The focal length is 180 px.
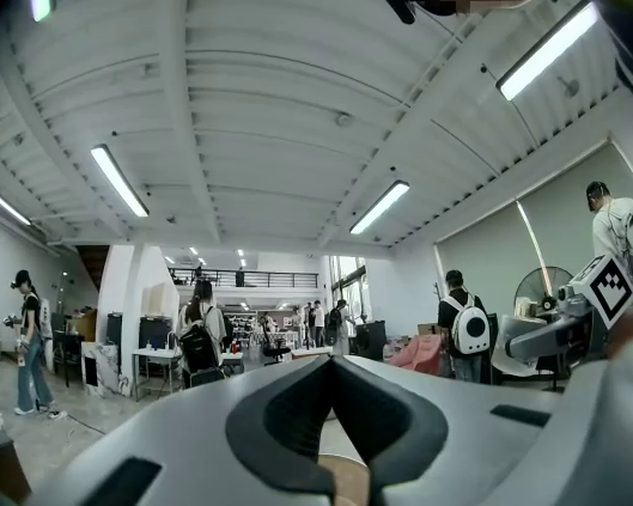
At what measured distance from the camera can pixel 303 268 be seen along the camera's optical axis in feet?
19.603

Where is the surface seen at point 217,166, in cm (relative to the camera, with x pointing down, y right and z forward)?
(-101.0, -115.6, 188.6)

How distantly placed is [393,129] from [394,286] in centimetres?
357.3

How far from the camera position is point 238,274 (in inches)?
210.22

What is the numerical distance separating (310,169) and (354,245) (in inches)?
93.52

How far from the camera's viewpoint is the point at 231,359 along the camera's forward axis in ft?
7.685

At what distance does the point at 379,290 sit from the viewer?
4.644m

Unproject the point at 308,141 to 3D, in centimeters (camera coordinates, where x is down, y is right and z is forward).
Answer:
(-114.2, -9.7, 170.9)

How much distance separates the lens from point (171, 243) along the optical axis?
2.923m

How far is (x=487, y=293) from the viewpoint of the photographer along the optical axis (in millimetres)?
2295

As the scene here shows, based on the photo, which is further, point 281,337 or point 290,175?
point 281,337

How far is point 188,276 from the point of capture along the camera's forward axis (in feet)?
17.594

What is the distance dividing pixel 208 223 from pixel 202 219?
34.8cm

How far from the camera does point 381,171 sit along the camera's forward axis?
1995 mm

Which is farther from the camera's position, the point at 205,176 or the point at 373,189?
the point at 373,189

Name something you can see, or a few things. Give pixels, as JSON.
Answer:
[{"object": "tub", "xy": [344, 497]}]

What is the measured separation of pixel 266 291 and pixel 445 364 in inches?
192.04
